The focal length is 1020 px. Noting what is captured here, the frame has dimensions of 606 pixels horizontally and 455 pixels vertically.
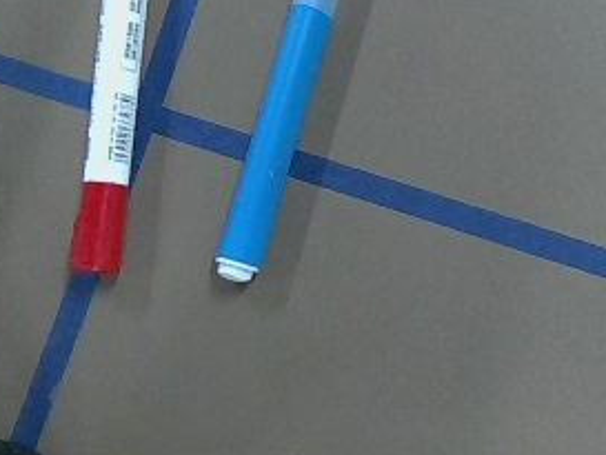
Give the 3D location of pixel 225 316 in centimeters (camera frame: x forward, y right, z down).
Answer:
(36.6, -2.7, 3.1)

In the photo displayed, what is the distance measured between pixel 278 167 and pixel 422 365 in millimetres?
84

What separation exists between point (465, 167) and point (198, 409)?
12.5 cm

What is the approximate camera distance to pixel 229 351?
364 millimetres

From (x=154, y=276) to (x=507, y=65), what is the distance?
145 millimetres

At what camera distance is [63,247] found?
382 millimetres

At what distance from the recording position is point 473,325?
34.8 centimetres

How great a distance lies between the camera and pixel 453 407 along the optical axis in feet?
1.133

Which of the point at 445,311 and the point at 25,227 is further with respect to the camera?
the point at 25,227

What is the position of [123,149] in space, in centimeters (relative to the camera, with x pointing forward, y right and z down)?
(37.0, -6.1, -2.7)

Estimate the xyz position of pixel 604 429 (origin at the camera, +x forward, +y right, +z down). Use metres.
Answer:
(0.334, 0.101, 0.068)

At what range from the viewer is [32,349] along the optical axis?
379 millimetres

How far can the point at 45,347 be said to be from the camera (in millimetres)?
378

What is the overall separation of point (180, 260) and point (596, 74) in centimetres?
16.0

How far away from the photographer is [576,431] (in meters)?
0.336

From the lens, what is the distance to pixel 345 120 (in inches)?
14.43

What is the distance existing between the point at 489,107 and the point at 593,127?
0.122ft

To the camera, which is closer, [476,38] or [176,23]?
[476,38]

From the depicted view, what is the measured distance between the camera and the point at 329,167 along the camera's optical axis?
1.199 ft

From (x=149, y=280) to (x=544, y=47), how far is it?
162 mm
